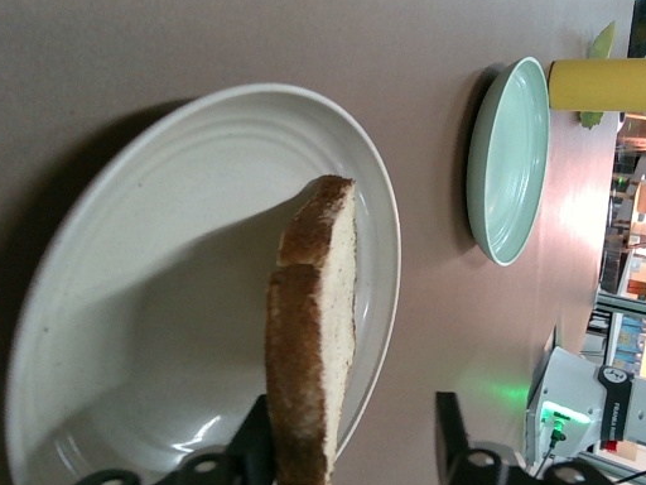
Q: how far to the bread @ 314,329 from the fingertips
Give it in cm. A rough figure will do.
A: 5 cm
